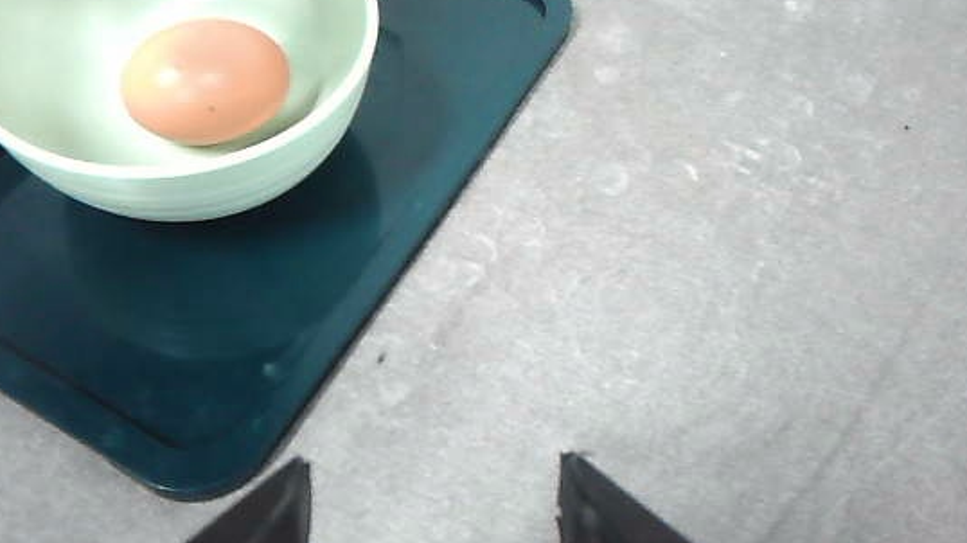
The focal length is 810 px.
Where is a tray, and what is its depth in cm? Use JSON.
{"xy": [177, 344], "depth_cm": 26.8}
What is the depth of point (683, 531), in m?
0.247
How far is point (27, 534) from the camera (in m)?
0.238
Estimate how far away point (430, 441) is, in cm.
25.8
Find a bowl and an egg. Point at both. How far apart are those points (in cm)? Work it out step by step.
Bowl: pixel (49, 24), depth ≈ 28.6 cm
Egg: pixel (205, 81), depth ≈ 27.2 cm
Difference in the image plane ≈ 6.3 cm
Depth difference = 28.6 - 27.2 = 1.4 cm
Total distance = √(difference in the image plane² + depth difference²) = √(6.3² + 1.4²) = 6.5 cm
